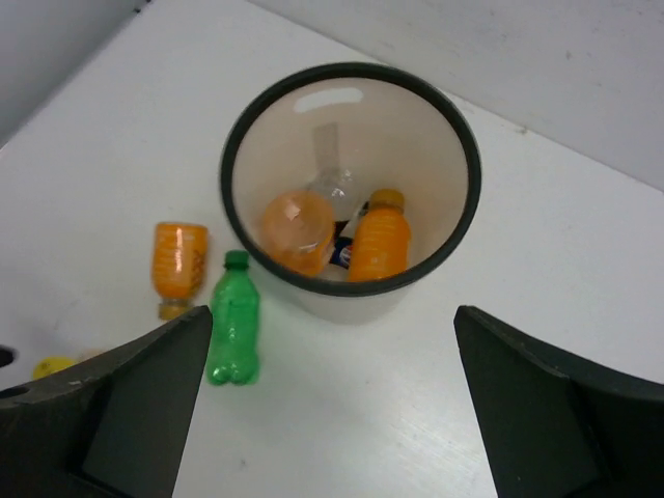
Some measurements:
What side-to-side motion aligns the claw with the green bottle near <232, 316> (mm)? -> Approximately 117 millimeters to the left.
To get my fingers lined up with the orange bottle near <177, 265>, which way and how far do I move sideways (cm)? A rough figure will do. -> Around 18 centimeters to the left.
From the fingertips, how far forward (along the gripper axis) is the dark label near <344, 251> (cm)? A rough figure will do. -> I'd say 23 centimeters.
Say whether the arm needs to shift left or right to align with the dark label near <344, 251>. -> Right, judging by the image.
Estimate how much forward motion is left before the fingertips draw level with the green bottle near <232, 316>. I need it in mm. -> About 178 millimeters, forward only.
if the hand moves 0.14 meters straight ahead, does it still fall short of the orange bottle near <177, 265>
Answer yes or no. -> yes
